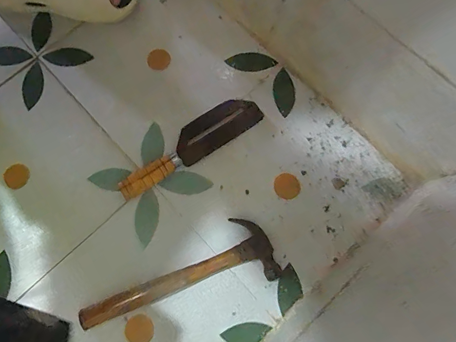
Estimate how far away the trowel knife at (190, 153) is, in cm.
55.2
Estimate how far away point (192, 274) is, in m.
0.488
